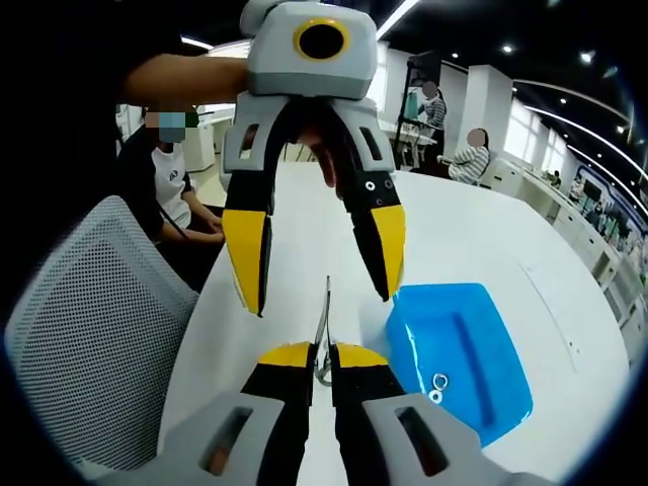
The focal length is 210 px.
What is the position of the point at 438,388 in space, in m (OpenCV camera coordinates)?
(0.110, 0.137, 0.153)

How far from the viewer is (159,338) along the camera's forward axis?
0.167 metres

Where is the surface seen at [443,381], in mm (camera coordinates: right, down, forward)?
(118, 133, 158)

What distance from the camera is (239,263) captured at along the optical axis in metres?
0.090

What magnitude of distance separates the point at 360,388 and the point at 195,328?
0.658 ft

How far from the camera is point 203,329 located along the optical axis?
0.191m

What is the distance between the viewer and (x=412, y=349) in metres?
0.144

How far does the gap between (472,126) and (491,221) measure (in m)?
3.868

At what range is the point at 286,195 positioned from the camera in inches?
17.53

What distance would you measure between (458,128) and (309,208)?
14.930ft

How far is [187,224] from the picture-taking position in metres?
0.702

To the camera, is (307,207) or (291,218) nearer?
(291,218)

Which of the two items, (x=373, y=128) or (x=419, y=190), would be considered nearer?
(x=373, y=128)

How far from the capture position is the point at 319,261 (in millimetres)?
292

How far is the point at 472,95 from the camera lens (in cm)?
247.8

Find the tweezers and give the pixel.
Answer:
(324, 315)

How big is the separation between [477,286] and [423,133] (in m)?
2.273

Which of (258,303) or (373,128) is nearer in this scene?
(258,303)
